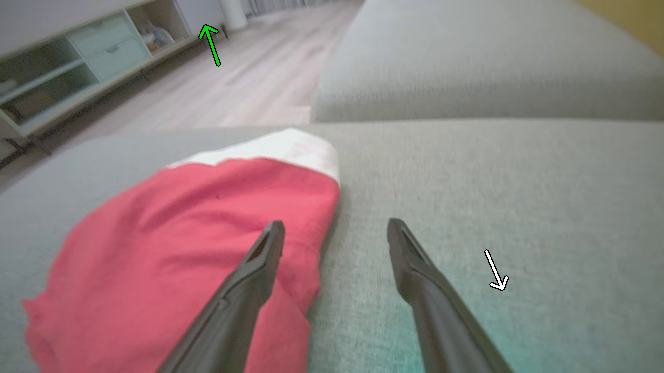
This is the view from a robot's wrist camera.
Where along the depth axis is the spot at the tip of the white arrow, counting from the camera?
4.8in.
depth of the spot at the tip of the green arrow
88.2in.
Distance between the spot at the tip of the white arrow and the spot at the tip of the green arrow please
116.4in.
